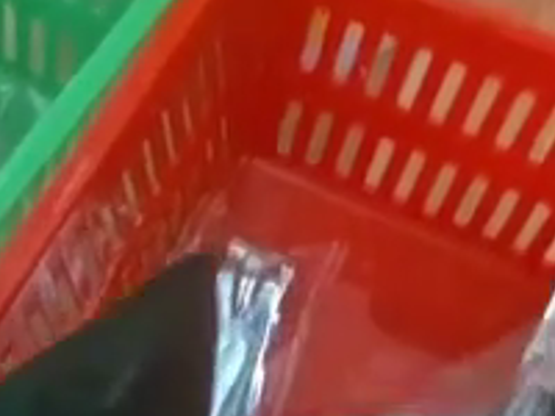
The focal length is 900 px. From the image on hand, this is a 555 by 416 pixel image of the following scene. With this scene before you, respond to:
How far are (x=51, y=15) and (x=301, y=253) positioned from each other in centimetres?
7.4

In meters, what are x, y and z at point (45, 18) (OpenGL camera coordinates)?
(-0.050, 0.041, -0.195)

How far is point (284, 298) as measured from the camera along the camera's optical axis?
184 millimetres

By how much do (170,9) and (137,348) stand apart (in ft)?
0.297

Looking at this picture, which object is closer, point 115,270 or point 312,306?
point 115,270

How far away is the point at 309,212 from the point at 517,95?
5.5 cm

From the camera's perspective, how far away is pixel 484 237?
19.9 centimetres

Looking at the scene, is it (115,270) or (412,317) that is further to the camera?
(412,317)

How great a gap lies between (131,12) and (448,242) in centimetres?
9.0

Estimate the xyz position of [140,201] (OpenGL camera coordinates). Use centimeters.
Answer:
(-2.4, 0.2, -16.3)

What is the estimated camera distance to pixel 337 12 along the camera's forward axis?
17.3cm

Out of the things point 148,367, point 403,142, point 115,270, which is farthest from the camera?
point 403,142

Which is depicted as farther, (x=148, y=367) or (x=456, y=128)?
(x=456, y=128)

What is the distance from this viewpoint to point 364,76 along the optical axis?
181mm

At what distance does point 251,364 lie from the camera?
0.174 metres

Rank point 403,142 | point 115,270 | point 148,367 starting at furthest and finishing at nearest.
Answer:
point 403,142, point 115,270, point 148,367

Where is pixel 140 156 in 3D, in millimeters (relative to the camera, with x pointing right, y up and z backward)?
(-23, 9, -155)

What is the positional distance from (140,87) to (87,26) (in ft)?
0.164

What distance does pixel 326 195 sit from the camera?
0.205m

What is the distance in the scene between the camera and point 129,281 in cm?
17.3

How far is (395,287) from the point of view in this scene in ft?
0.643

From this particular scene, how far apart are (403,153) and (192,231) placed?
48 millimetres

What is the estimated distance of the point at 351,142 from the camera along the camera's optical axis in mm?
194
